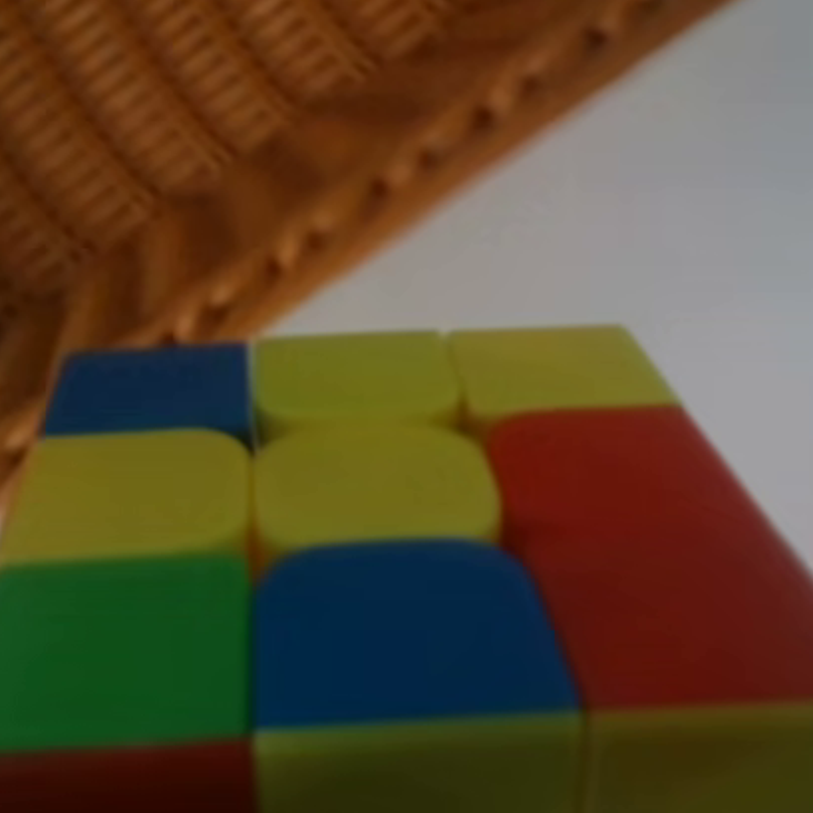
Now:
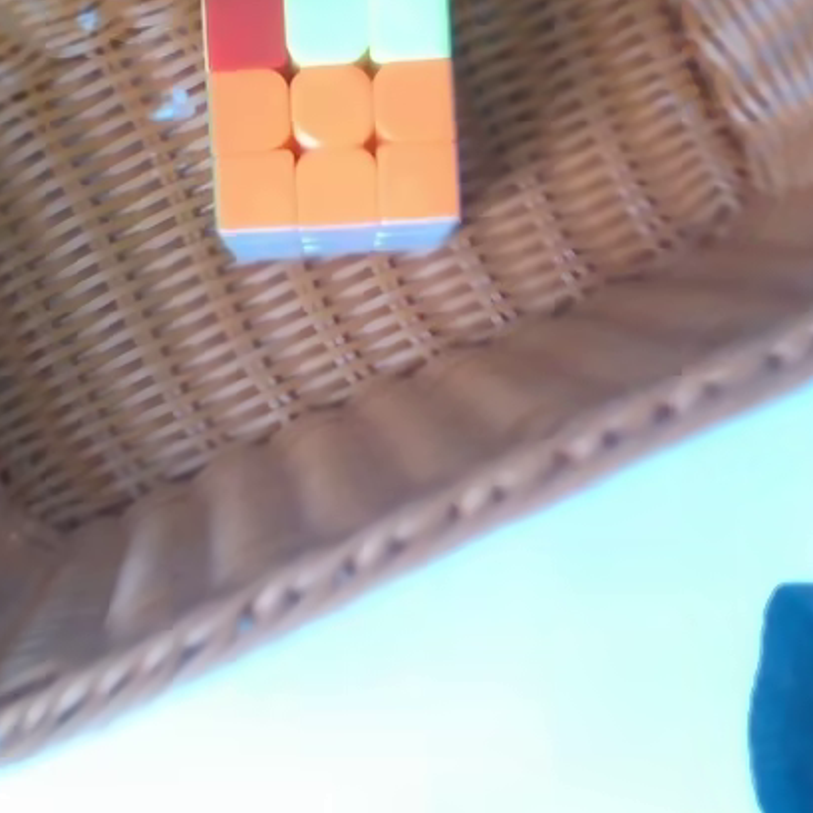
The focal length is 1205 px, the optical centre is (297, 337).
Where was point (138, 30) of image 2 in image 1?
out of view
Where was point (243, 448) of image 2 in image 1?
[108, 252]
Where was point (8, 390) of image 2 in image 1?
out of view
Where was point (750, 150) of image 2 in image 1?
out of view
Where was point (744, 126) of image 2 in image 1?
out of view
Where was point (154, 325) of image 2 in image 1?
out of view
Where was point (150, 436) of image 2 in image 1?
[10, 254]
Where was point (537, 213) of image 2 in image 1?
out of view
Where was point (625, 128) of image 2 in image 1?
out of view
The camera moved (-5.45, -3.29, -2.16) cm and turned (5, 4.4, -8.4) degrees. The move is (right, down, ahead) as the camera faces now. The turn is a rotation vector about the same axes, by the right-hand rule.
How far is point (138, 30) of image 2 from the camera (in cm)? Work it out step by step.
In image 1: out of view, so can't triangulate
Depth ≈ 32.1 cm
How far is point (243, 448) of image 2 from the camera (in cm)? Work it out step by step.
In image 1: (108, 252)
Lens distortion: small
With the camera's turn undone = (108, 252) rotated by (-5, -4.4, 8.4) degrees = (20, 323)
Parallax in x = 20 − 243 = -223 px
Pixels from centre = 20 − 297 = -277 px
Depth = (focal length × move right − pixels from centre × move ahead) / parallax = (1205 × (-5.45) − (-277) × (-2.16)) / (-223) = (-6567.25 − 598.32) / (-223) = -7165.57 / (-223) = 32.1 cm
